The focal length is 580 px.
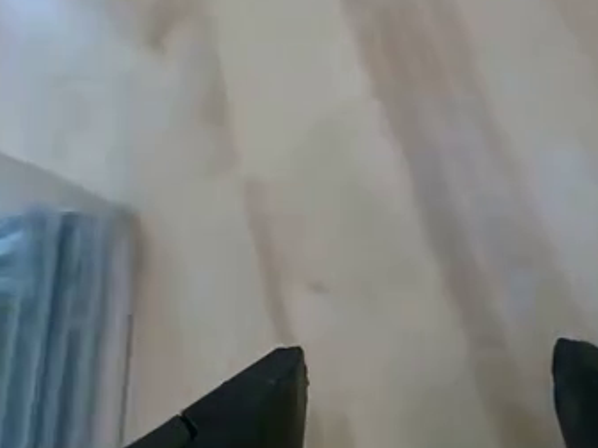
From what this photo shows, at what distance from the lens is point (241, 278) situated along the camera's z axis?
0.521 ft

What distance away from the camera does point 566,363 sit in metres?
0.094

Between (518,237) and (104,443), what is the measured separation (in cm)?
13.2

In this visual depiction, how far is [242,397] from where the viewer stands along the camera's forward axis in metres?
0.081

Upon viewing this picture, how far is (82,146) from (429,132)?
148 millimetres

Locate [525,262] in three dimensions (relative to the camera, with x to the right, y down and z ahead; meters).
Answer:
(0.045, 0.008, 0.109)

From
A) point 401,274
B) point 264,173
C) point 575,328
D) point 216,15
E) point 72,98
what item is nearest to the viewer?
point 575,328

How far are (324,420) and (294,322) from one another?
25mm

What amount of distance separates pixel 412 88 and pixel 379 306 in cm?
5.3

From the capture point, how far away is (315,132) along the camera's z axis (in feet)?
0.509

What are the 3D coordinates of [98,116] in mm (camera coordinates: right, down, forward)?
(-74, -40, 229)

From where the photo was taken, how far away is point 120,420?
0.573 ft

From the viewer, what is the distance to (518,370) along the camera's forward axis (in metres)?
0.105

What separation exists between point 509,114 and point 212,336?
9.6cm

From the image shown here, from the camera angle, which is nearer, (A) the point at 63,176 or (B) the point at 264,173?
(B) the point at 264,173

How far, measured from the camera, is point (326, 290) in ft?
0.457

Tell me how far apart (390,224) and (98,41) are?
16.6 centimetres

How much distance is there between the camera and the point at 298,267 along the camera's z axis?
0.147 m

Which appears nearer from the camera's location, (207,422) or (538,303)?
(207,422)

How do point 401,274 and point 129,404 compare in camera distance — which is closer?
point 401,274

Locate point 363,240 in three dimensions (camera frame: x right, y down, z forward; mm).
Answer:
(16, 4, 136)

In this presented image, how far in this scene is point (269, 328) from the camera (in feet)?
0.484

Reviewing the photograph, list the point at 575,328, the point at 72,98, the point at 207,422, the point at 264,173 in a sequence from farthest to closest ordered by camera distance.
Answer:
the point at 72,98 > the point at 264,173 > the point at 575,328 > the point at 207,422
